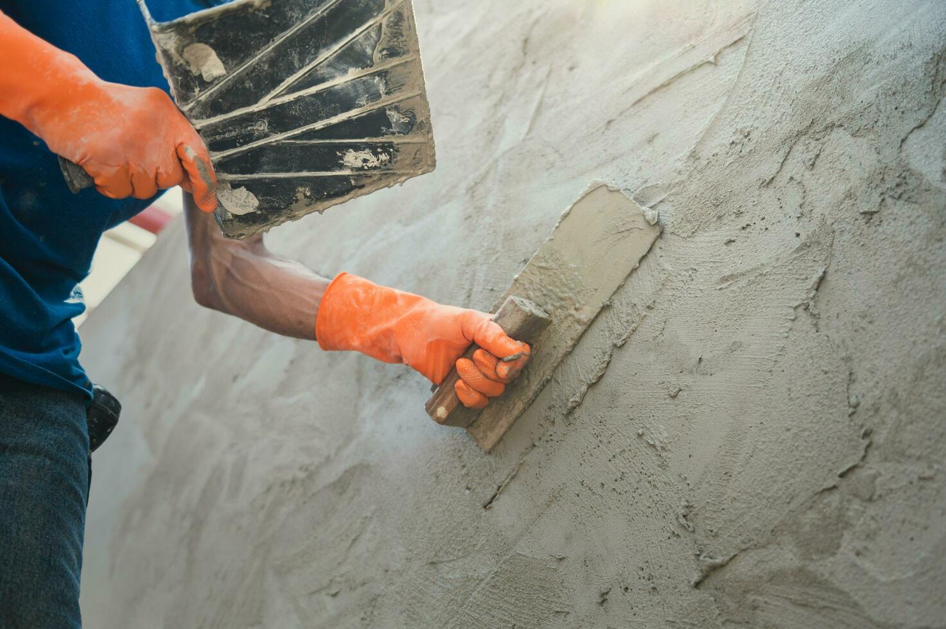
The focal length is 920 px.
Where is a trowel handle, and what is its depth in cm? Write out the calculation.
Position in the image: (513, 325)
Edges: (435, 421), (534, 303)
Size in the image = √((534 - 435)² + (421 - 303)²) = 154 px
Real size ≈ 14.5 cm
Depth = focal length × real size / size in the image = 920 × 14.5 / 154 = 86.6 cm
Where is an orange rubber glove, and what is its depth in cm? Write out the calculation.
Position in the image: (419, 336)
Edges: (321, 303), (521, 370)
Size in the image = √((521 - 321)² + (370 - 303)²) = 211 px
Real size ≈ 21.0 cm
Depth = focal length × real size / size in the image = 920 × 21.0 / 211 = 91.6 cm
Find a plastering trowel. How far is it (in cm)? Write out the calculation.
Position in the image: (555, 303)
Edges: (466, 429), (629, 199)
Size in the image = √((629 - 466)² + (429 - 199)²) = 282 px
Real size ≈ 27.1 cm
Depth = focal length × real size / size in the image = 920 × 27.1 / 282 = 88.4 cm
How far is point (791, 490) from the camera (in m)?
0.702
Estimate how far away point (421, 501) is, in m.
0.957
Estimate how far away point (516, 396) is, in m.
0.891
